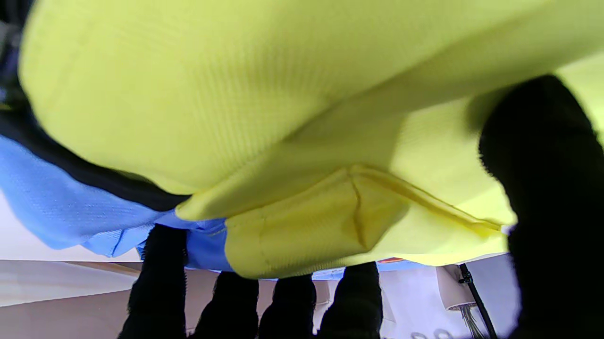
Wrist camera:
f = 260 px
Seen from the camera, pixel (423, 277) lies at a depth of 849 millimetres.
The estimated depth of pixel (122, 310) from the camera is 368 millimetres.
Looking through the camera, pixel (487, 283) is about 882 millimetres away.
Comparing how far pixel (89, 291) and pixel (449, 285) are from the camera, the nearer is pixel (89, 291).
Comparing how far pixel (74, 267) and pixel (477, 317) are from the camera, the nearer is pixel (74, 267).
